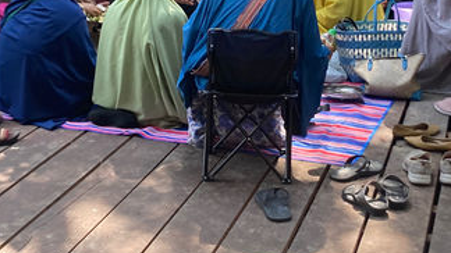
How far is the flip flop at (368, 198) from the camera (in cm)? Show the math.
Edges: (342, 198), (387, 198)
True span ≈ 18.2 cm
Apparent span = 387 − 342 = 45 px
Focal length ≈ 870 px
Distance = focal length × true span ÷ apparent span = 870 × 18.2 ÷ 45 = 351.9 cm
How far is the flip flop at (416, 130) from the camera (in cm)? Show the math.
Edges: (392, 132), (440, 128)
True span ≈ 23.7 cm
Apparent span = √((440 − 392)² + (132 − 128)²) = 48 px
Distance = focal length × true span ÷ apparent span = 870 × 23.7 ÷ 48 = 429.6 cm
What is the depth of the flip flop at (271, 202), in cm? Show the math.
Edges: (256, 202), (290, 202)
True span ≈ 13.8 cm
Apparent span = 290 − 256 = 34 px
Distance = focal length × true span ÷ apparent span = 870 × 13.8 ÷ 34 = 353.1 cm
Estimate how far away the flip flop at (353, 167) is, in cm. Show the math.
Edges: (329, 175), (381, 163)
True span ≈ 23.5 cm
Apparent span = √((381 − 329)² + (175 − 163)²) = 53 px
Distance = focal length × true span ÷ apparent span = 870 × 23.5 ÷ 53 = 385.8 cm
